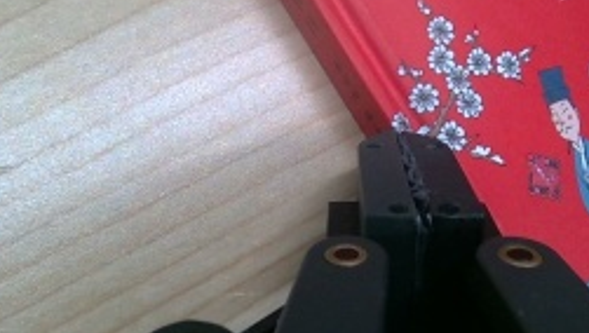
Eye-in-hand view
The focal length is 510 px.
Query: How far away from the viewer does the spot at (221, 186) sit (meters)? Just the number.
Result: 0.100
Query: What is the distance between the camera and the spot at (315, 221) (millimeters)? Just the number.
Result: 104
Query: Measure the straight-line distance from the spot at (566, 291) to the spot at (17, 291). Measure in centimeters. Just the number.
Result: 8.2
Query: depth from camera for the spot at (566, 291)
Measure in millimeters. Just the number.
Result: 59
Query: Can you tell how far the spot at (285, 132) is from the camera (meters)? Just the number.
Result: 0.107
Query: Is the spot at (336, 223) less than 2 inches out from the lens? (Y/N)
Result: N
